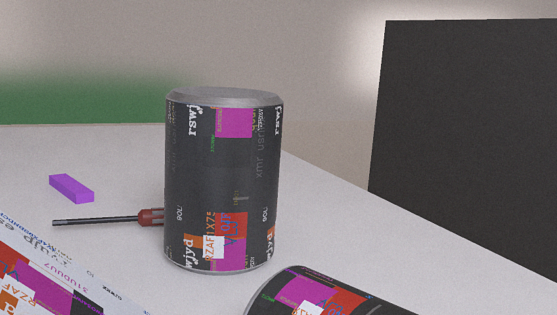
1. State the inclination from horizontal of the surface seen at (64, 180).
0 deg
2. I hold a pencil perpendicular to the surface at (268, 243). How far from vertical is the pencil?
90 deg
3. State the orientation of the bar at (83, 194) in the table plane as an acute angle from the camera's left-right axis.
49 deg
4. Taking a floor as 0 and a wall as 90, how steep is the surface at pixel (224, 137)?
90 deg
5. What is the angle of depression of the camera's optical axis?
13 deg
